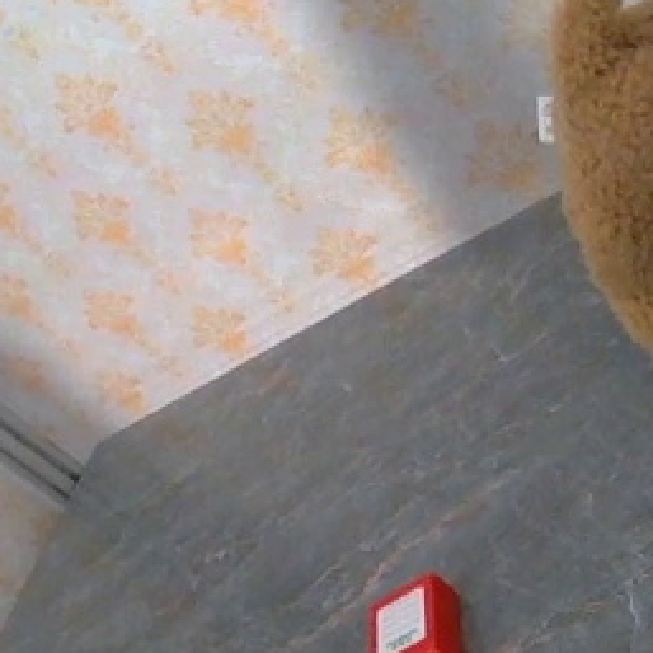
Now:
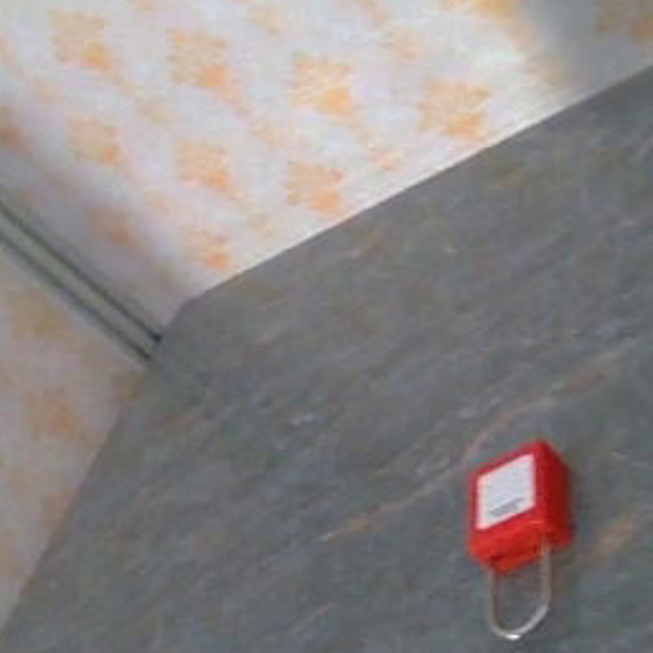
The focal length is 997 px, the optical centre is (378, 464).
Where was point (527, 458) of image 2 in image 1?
[419, 590]
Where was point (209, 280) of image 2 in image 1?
[124, 420]
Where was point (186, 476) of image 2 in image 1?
[104, 617]
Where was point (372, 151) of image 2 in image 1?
[272, 294]
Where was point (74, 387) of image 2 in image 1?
out of view
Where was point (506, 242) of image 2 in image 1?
[399, 379]
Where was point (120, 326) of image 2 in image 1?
[38, 468]
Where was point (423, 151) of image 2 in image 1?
[319, 292]
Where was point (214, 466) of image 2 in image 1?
[131, 606]
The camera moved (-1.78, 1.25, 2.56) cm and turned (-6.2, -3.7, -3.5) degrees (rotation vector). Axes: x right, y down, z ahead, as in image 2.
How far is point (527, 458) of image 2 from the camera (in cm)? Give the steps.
In image 1: (419, 590)
Lens distortion: small
With the camera's turn undone = (419, 590) rotated by (6.2, 3.7, 3.5) degrees = (479, 486)
Parallax in x = 479 - 527 = -48 px
Pixels from centre = 479 - 378 = 101 px
Depth = (focal length * move right - pixels from centre * move ahead) / parallax = (997 * (-1.78) - 101 * 2.56) / (-48) = (-1774.66 - 258.56) / (-48) = -2033.22 / (-48) = 42.4 cm
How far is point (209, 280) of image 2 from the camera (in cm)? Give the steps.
In image 1: (124, 420)
Lens distortion: small
With the camera's turn undone = (124, 420) rotated by (6.2, 3.7, 3.5) degrees = (195, 299)
Parallax in y = 299 - 280 = 19 px
Pixels from centre = 299 - 464 = -165 px
Depth = (focal length * move down - pixels from centre * move ahead) / parallax = (997 * 1.25 - (-165) * 2.56) / 19 = (1246.25 - (-422.4)) / 19 = 1668.65 / 19 = 87.8 cm
